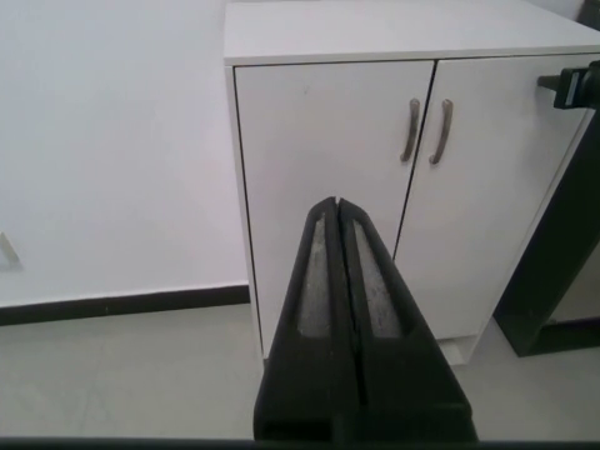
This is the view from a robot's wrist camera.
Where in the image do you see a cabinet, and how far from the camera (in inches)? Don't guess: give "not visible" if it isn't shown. [406, 31], 22.4 in
